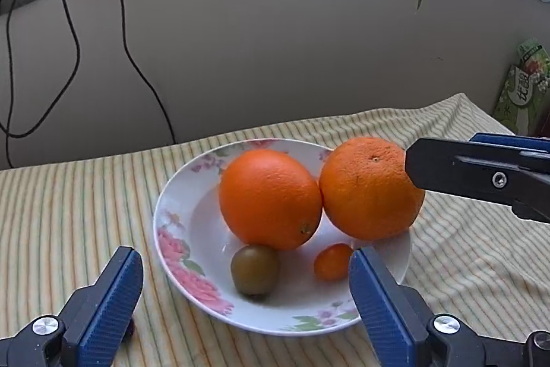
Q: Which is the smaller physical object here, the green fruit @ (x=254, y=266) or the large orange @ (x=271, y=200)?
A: green fruit
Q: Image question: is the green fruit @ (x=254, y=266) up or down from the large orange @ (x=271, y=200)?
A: down
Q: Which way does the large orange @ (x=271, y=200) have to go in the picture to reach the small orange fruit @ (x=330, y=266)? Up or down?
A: down
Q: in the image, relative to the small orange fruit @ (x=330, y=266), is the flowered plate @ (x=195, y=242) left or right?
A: left
